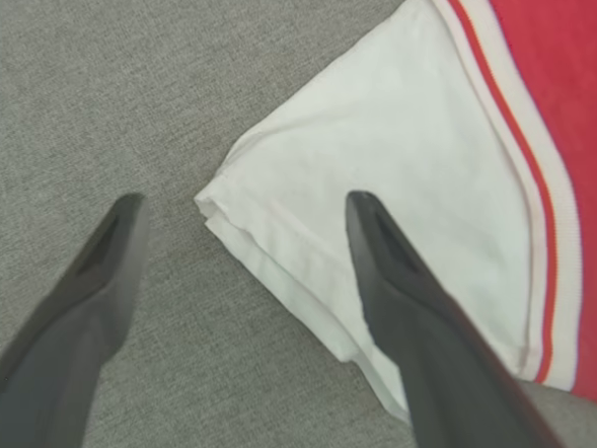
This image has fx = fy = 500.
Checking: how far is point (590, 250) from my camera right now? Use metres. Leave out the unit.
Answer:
0.192
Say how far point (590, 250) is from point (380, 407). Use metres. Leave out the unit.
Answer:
0.094
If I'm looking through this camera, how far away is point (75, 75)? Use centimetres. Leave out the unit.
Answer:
18.9
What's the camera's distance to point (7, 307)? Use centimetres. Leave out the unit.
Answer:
18.0
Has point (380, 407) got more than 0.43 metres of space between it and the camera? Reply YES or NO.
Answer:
NO.
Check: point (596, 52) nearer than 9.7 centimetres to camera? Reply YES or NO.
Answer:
NO.
